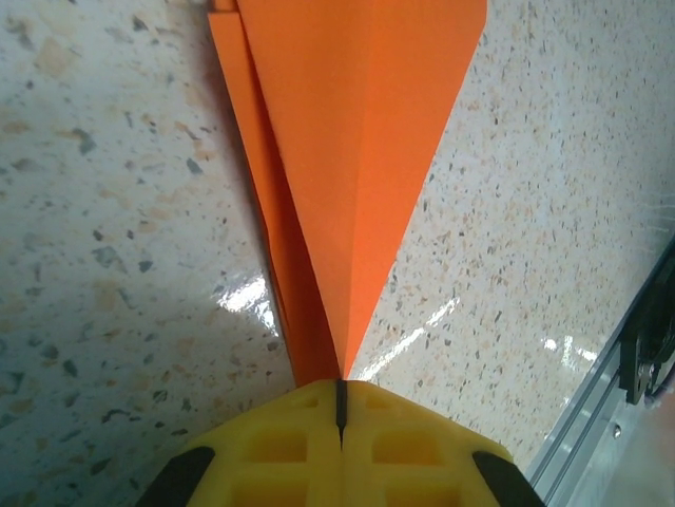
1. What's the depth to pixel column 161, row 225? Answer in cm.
Close to 7.1 cm.
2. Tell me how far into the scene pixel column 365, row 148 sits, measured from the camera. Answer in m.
I'd say 0.098 m.
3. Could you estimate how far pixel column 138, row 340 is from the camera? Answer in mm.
Looks like 71 mm.
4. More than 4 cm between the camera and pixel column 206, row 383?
yes
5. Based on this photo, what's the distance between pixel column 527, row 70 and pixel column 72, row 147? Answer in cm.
About 14.9 cm, straight-line.
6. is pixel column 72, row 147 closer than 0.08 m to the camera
yes
